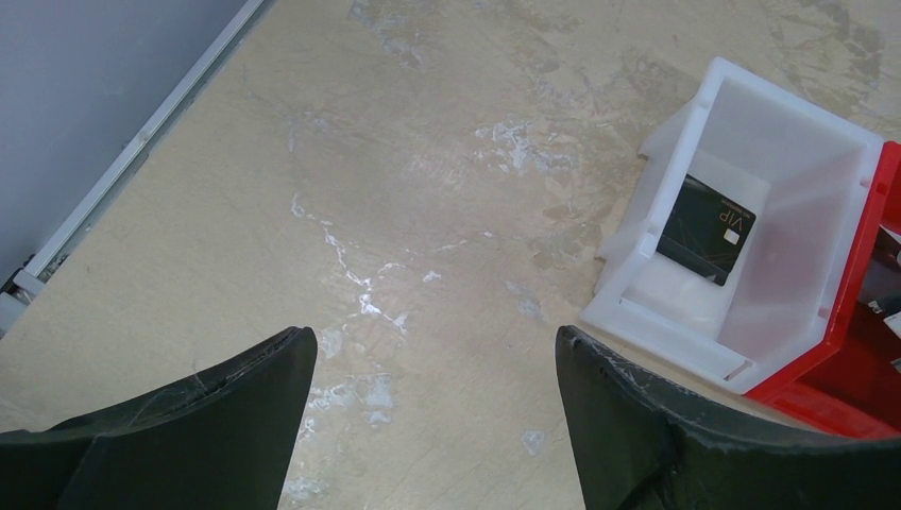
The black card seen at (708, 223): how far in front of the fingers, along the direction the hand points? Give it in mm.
~170 mm
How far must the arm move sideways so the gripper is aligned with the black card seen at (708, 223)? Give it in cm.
Right 20 cm
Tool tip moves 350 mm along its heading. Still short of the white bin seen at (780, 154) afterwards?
No
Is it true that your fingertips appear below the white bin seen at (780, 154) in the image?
Yes
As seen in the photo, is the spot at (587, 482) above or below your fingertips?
Below
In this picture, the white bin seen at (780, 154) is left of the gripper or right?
Right
